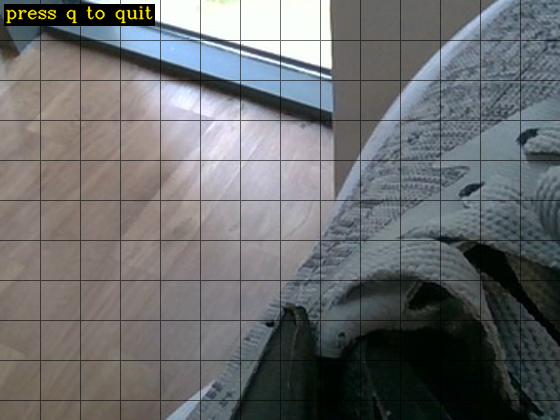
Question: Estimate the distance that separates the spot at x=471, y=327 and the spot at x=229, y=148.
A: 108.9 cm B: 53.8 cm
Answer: A: 108.9 cm

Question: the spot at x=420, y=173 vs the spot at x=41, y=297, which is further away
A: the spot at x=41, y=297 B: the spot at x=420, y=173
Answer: A: the spot at x=41, y=297

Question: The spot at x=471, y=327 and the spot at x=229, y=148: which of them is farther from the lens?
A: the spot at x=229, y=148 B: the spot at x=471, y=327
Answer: A: the spot at x=229, y=148

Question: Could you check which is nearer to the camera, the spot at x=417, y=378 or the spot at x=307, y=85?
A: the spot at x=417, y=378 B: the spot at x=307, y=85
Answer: A: the spot at x=417, y=378

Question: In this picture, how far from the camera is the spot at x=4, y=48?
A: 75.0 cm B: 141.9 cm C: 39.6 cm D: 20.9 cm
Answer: B: 141.9 cm

